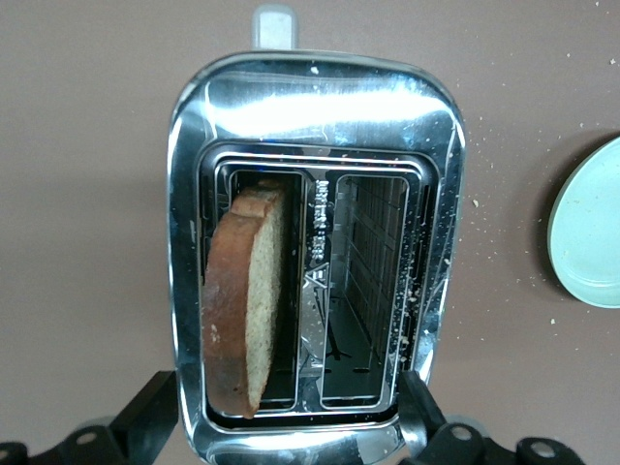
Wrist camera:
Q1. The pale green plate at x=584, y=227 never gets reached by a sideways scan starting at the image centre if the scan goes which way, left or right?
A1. Left.

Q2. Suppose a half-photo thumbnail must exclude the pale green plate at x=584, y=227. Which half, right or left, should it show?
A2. Left.

